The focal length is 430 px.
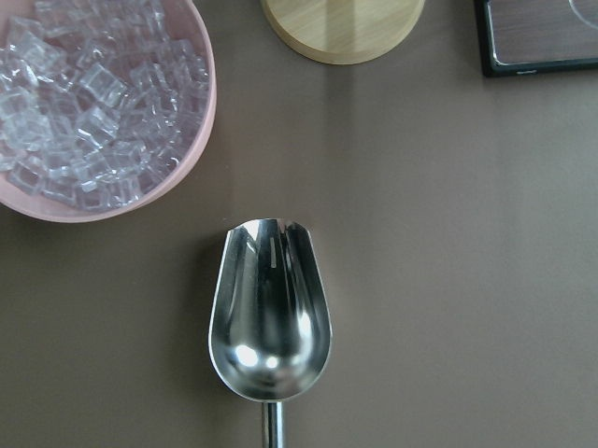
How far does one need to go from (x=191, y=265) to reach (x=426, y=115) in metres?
0.26

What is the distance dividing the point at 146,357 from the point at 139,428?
0.217 ft

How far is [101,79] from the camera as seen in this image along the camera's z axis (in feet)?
1.22

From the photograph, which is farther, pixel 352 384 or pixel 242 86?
pixel 242 86

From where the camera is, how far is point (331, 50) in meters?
0.40

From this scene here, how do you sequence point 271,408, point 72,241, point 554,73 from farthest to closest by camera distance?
point 72,241, point 554,73, point 271,408

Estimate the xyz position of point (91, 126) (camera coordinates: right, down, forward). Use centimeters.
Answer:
(-17.9, -8.3, 37.1)

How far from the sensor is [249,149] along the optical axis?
40.3 cm

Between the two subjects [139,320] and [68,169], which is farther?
[139,320]

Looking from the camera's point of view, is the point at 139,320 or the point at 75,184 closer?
the point at 75,184

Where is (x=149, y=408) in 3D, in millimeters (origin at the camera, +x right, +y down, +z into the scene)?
(-140, 173, 403)

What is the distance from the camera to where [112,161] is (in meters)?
0.37

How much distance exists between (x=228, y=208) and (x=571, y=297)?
12.22 inches

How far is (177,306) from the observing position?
0.41 m

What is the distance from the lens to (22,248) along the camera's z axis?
0.43 metres

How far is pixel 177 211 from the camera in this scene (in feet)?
1.35

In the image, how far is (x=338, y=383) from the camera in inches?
14.71

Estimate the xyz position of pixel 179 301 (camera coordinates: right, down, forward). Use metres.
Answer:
(-0.113, 0.075, 0.407)

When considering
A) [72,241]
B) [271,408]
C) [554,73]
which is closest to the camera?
[271,408]

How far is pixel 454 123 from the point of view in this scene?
39.1 cm

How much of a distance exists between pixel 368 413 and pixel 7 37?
0.44 m

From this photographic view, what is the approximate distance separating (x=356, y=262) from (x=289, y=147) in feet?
0.40

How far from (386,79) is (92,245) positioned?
1.057 feet
